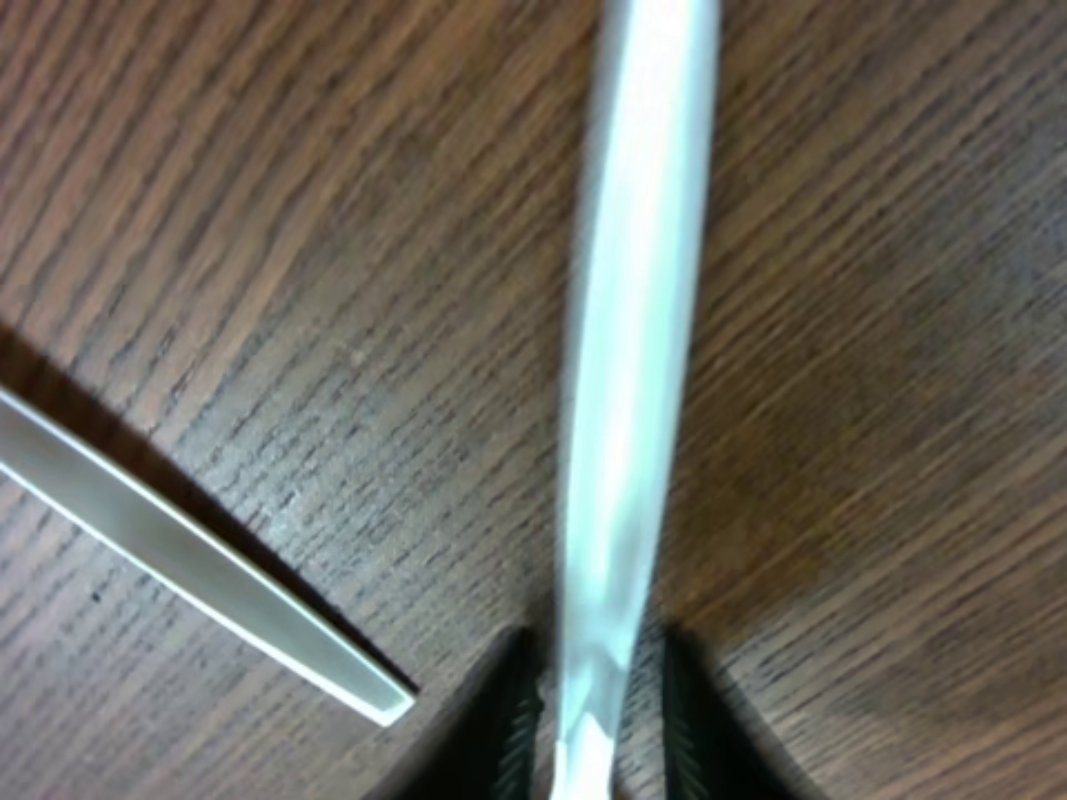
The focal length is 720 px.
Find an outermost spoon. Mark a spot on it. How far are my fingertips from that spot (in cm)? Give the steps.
Where the fingertips would meet: at (596, 662), depth ≈ 9.5 cm
Outermost spoon: at (652, 125), depth ≈ 7.3 cm
Ahead = object depth − fingertip depth = 7.3 − 9.5 = -2.2 cm
Right of the fingertips ≈ 0.6 cm
Down from the fingertips ≈ -6.3 cm
Straight-line distance = √(ahead² + right² + down²) = √((-2.2)² + 0.6² + (-6.3)²) = 6.7 cm
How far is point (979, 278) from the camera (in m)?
0.077
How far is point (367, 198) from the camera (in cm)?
8.1
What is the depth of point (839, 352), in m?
0.081
